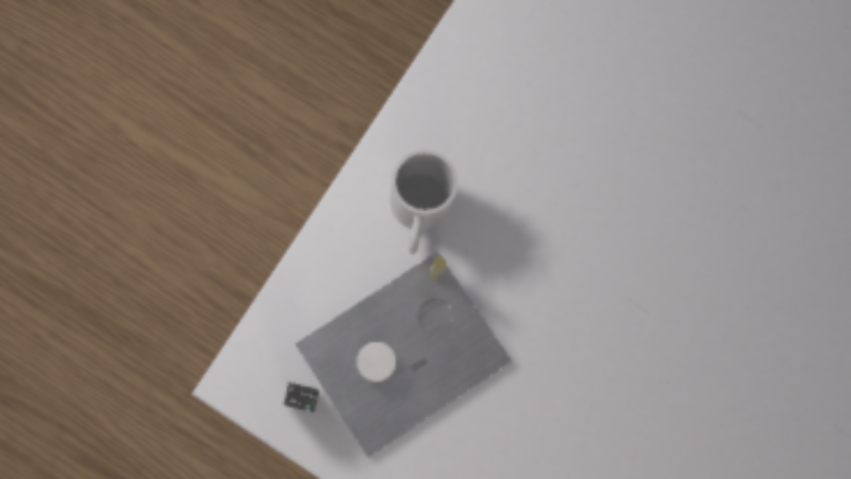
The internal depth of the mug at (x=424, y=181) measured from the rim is 0.08 meters.
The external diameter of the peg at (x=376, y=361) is 0.04 meters.
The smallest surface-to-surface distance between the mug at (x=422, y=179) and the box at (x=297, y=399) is 0.18 meters.
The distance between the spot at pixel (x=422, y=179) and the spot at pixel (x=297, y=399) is 0.30 meters.
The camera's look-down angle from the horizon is 77 degrees.
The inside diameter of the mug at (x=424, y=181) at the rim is 0.06 meters.
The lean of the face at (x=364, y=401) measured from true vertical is 90 degrees.
